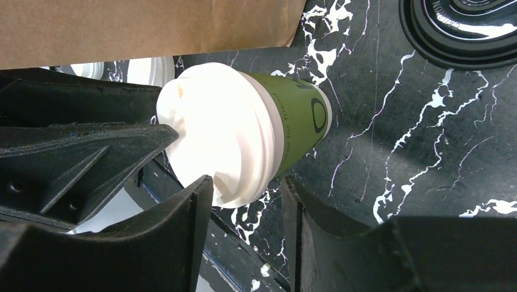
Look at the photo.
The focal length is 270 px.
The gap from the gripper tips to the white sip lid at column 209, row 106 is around 4.5 cm.
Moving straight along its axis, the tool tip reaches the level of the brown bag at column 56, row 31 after 1.5 cm.
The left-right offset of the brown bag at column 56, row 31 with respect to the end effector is 6.8 cm to the left.
